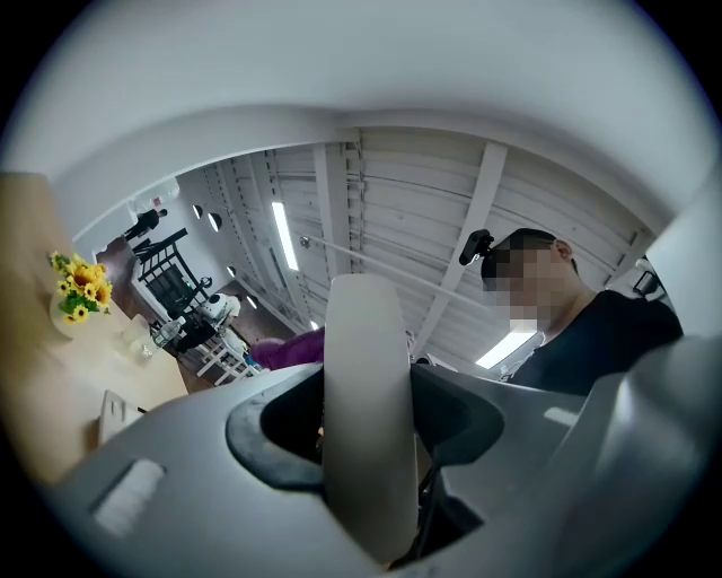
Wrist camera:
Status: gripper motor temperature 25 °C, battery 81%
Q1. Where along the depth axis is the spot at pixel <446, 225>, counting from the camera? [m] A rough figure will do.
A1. 1.6 m

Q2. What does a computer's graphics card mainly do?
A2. It renders images for the display.

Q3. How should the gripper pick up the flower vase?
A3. Gently, keeping it upright.

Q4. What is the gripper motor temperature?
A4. 25 °C

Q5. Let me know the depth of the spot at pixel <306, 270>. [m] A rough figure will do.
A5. 3.8 m

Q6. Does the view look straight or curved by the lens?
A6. It is strongly curved by a fisheye lens, with dark corners.

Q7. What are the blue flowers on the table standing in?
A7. The flowers are yellow; they're in a vase.

